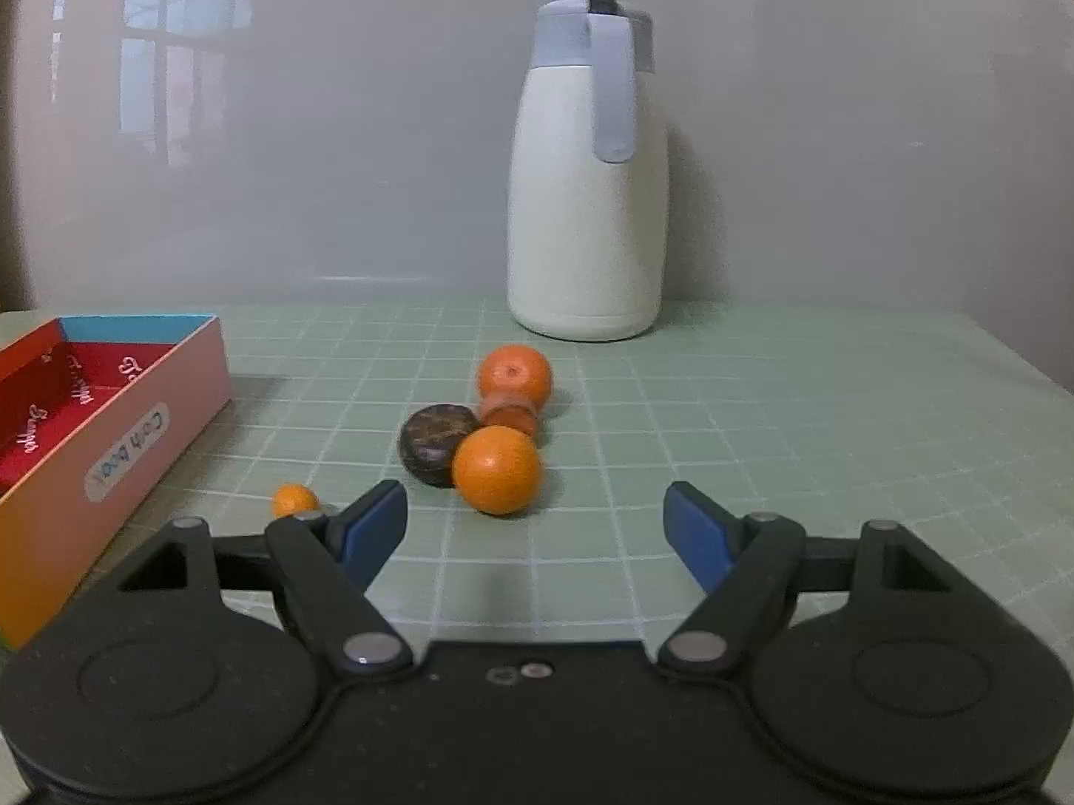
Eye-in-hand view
If a depth cutoff kept only the closer of the dark brown round fruit at x=433, y=432 and the white thermos jug, would the dark brown round fruit at x=433, y=432 be kept?
Answer:
yes
In the OpenGL convention, where the camera looks down the negative z axis, which object has a z value nearer to zero, the white thermos jug or the dark brown round fruit at x=433, y=432?
Answer:
the dark brown round fruit
Using top-left origin pixel coordinates, which of the dark brown round fruit at x=433, y=432 or the white thermos jug has the maximum vertical coordinate?
Answer:
the dark brown round fruit
Which is less likely to get stuck when fed through a small hole, the small orange fruit at x=495, y=466 or the white thermos jug?
Answer:
the small orange fruit
True or false: the white thermos jug is not larger than the small orange fruit at x=495, y=466 in real life?
Answer:
false
